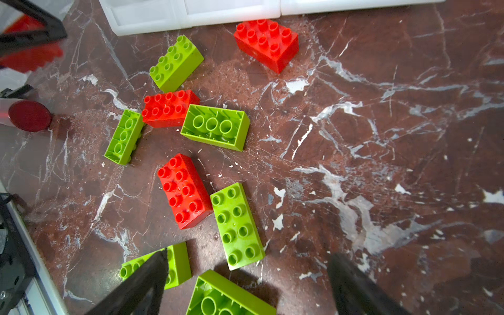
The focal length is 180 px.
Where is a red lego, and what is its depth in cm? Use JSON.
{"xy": [266, 41], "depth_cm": 17.2}
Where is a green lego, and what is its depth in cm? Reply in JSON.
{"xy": [214, 126], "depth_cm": 18.5}
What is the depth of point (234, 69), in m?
0.21
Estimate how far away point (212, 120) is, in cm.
17.8
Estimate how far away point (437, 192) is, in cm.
12.5
